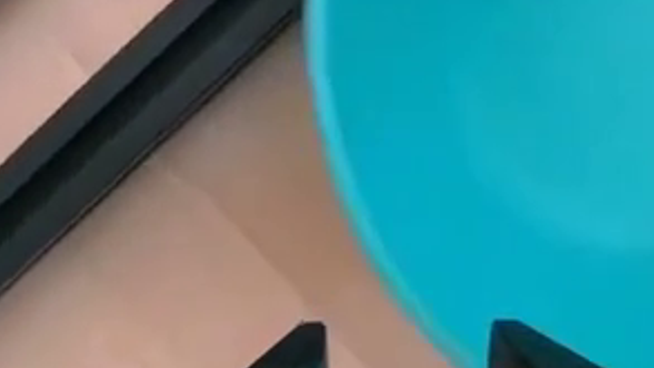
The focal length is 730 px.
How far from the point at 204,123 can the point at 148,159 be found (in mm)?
17

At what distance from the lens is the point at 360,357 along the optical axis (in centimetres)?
19.3

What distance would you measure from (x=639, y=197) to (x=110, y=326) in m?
0.140

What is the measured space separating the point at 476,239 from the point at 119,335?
96mm

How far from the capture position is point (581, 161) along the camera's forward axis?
0.180 m

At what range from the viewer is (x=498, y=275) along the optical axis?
0.523ft

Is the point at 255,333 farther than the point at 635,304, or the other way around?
the point at 255,333

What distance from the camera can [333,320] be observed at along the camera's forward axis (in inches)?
7.56

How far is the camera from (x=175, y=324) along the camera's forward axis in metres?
0.189

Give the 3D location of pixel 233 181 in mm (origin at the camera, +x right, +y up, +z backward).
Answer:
(-24, 0, -188)

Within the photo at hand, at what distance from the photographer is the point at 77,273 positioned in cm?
18.7

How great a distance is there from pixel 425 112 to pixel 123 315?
9.4 centimetres

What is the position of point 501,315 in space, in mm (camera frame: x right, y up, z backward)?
(36, -27, -148)

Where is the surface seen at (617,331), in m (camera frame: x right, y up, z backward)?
(0.064, -0.033, -0.156)

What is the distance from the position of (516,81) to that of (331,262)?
0.216 feet

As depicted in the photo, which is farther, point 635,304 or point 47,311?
point 47,311

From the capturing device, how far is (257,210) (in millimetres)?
189

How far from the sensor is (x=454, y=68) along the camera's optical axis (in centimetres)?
17.5

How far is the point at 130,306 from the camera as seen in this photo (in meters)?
0.188

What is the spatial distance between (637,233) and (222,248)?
0.344 feet
